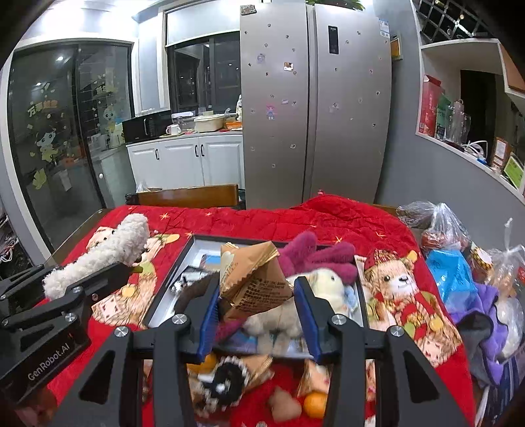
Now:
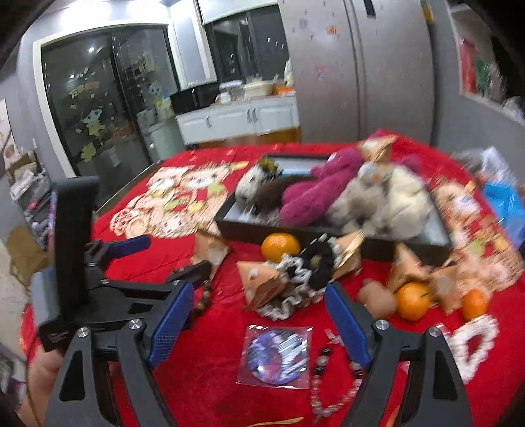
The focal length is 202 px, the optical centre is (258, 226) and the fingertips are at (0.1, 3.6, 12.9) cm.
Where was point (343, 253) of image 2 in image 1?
[251, 375]
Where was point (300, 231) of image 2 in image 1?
[215, 348]
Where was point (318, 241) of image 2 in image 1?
[229, 362]
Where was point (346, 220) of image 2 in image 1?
[261, 333]
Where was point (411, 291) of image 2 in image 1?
[317, 400]
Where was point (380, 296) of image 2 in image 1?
[285, 405]
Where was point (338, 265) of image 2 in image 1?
[246, 385]
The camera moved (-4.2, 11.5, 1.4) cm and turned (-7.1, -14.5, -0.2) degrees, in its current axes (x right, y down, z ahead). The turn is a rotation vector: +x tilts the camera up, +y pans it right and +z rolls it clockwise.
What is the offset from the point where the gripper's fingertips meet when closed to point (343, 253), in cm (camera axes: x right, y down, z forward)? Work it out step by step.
Same point in image 1: (251, 375)
Lens distortion: too large to triangulate
Depth ≈ 18.0 cm
Right of the camera ≈ 8.1 cm
Down from the camera ≈ 2.5 cm
Offset = (right, down, depth) - fingertips = (8.1, 2.5, 18.0) - (0.1, 3.6, 12.9) = (8.0, -1.1, 5.1) cm
Between the fingers? no
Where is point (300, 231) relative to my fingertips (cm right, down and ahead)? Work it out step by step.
Same point in image 1: (215, 348)
Lens distortion: too large to triangulate
Depth ≈ 21.8 cm
Right of the camera = (x - centre x) · depth / focal length = (300 - 258) · 21.8 / 202 = 4.5 cm
Down from the camera = (y - centre y) · depth / focal length = (231 - 226) · 21.8 / 202 = 0.5 cm
Offset = (right, down, depth) - fingertips = (4.5, 0.5, 21.8) - (0.1, 3.6, 12.9) = (4.4, -3.1, 8.9) cm
Between the fingers? no
